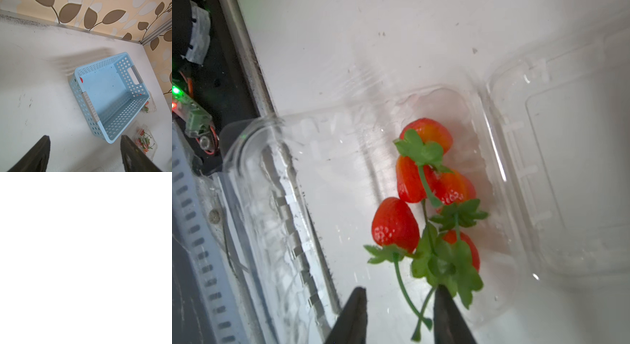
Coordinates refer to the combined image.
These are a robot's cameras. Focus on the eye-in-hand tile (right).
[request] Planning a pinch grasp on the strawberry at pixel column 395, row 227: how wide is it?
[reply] About 2.3 cm.
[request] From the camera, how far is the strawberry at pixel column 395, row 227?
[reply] About 11.1 cm.
